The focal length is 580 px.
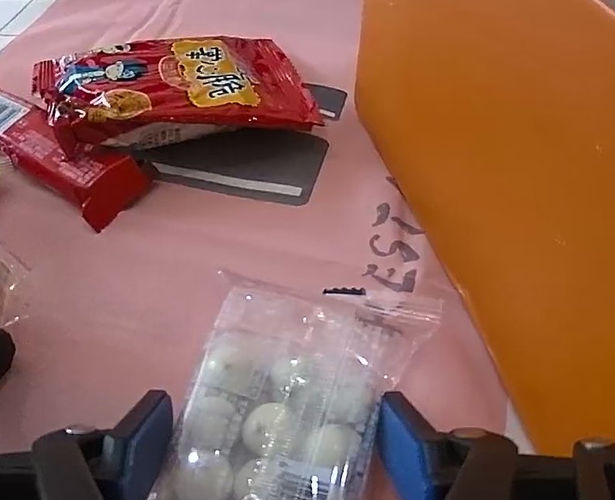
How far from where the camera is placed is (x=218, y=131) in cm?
24.4

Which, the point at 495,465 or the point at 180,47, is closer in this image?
the point at 495,465

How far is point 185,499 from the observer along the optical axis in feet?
0.398

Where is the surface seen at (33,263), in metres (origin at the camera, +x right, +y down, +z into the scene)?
(-0.102, 0.005, 0.202)

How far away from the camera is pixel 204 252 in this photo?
209 mm

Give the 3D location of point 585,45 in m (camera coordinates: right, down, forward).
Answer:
(0.060, -0.044, 0.112)

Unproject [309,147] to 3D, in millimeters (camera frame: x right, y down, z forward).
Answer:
(1, -44, 249)

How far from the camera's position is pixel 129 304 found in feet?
0.632

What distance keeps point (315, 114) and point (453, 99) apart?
7.9 centimetres

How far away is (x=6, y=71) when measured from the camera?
29.3 centimetres

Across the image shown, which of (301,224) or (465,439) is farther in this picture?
(301,224)

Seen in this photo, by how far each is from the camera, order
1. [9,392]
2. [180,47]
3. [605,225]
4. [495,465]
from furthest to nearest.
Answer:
[180,47], [9,392], [605,225], [495,465]

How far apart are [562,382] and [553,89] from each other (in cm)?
7.5

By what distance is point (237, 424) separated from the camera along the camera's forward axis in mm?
133

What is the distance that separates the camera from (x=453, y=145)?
0.182 m

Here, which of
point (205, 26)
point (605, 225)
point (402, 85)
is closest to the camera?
point (605, 225)

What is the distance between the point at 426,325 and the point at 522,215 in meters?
0.055

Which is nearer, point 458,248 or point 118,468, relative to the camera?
point 118,468

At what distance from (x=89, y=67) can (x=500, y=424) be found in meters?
0.218

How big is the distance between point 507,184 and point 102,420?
136 mm

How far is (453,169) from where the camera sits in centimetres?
18.5

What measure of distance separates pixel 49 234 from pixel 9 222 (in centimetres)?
2.1

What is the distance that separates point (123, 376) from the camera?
6.86 inches
